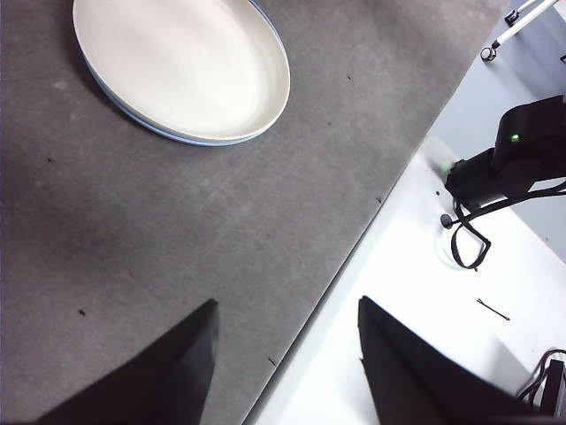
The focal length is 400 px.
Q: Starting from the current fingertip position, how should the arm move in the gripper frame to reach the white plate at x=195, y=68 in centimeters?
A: left by 9.5 centimeters; up by 6.5 centimeters; forward by 32.4 centimeters
